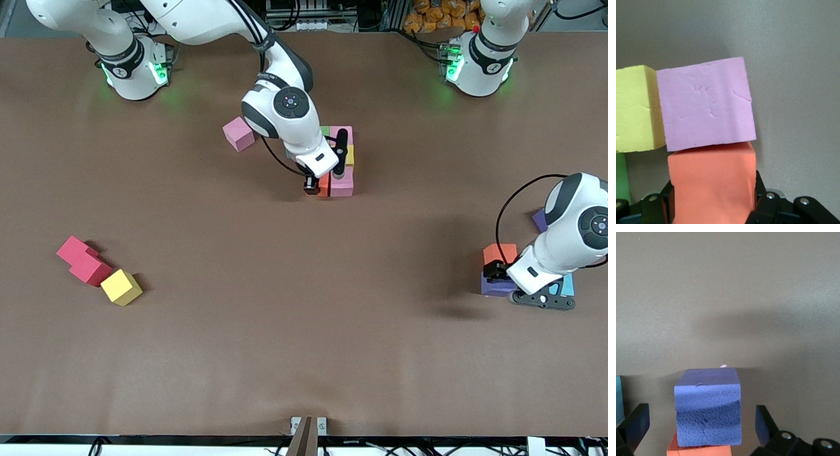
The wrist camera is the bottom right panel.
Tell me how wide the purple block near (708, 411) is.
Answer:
about 2.3 inches
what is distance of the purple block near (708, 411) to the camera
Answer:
about 6.4 inches
